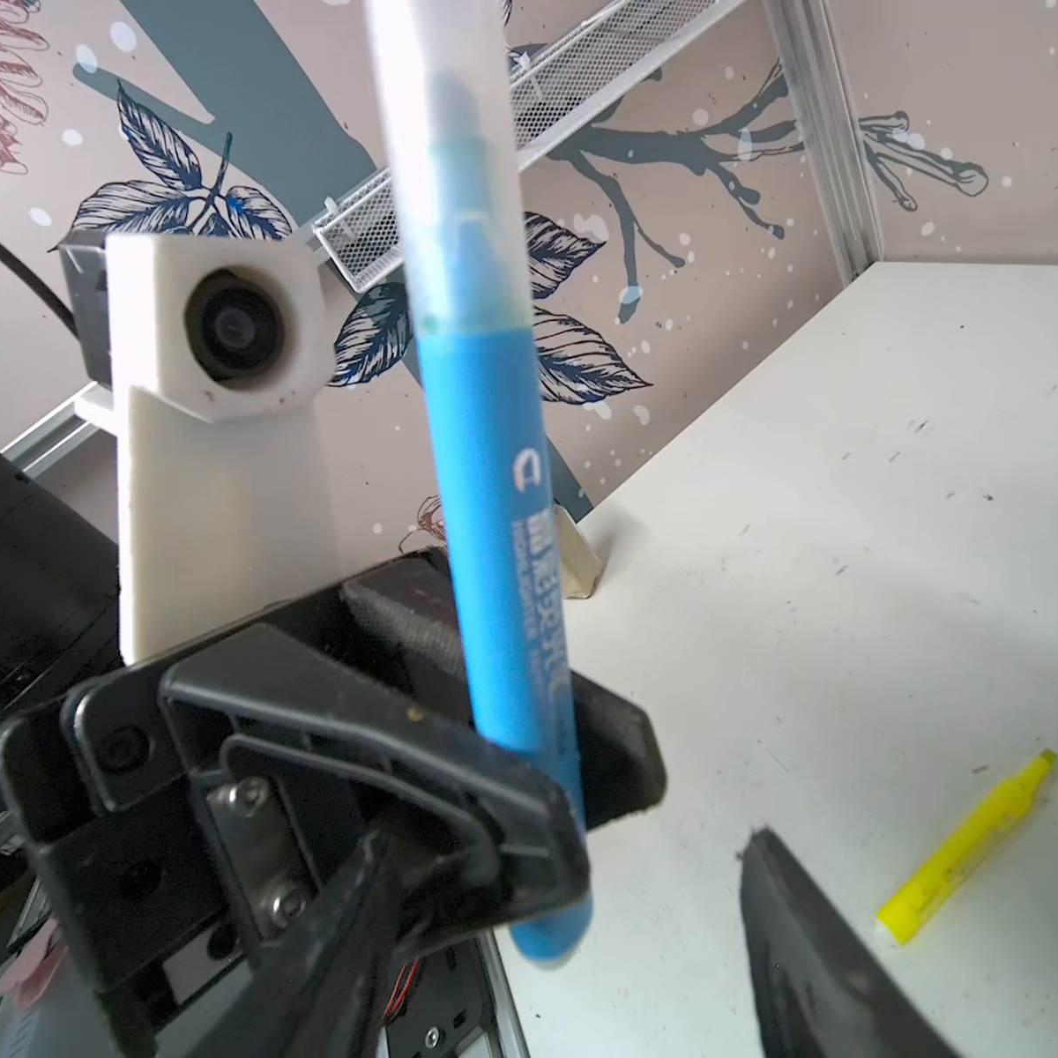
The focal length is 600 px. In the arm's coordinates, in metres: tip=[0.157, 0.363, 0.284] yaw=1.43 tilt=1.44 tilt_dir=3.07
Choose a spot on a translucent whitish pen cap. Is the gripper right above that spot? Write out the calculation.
Translucent whitish pen cap: pixel (442, 56)
Where the gripper would land: (565, 859)
Offset right in the image ≈ 0.033 m, after correcting for the viewing angle (in raw pixels, the point is left of the landing spot)
Offset up in the image ≈ 0.030 m
Image right, in the arm's axes = (cos(yaw), sin(yaw)) = (cos(1.43), sin(1.43)) = (0.140, 0.990)
Image up, in the arm's axes = (-sin(yaw), cos(yaw)) = (-0.990, 0.140)
Move = offset right × image right + offset up × image up = 0.033 × (0.140, 0.990) + 0.030 × (-0.990, 0.140) = (-0.025, 0.037) m
Target = tip + move = (0.157, 0.363) + (-0.025, 0.037) = (0.132, 0.400) m
Length of the move = √((-0.025)² + 0.037²) = 0.045 m
Lined up (within 0.02 m)? 0.045 ≥ 0.02, so no
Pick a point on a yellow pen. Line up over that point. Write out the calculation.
Yellow pen: pixel (1006, 806)
Where the gripper would land: (565, 859)
Offset right in the image ≈ 0.108 m
Offset up in the image ≈ 0.111 m
Image right, in the arm's axes = (cos(yaw), sin(yaw)) = (cos(1.43), sin(1.43)) = (0.140, 0.990)
Image up, in the arm's axes = (-sin(yaw), cos(yaw)) = (-0.990, 0.140)
Move = offset right × image right + offset up × image up = 0.108 × (0.140, 0.990) + 0.111 × (-0.990, 0.140) = (-0.095, 0.122) m
Target = tip + move = (0.157, 0.363) + (-0.095, 0.122) = (0.062, 0.485) m
Length of the move = √((-0.095)² + 0.122²) = 0.155 m
Lined up before moving (within 0.02 m)? 0.155 ≥ 0.02, so no
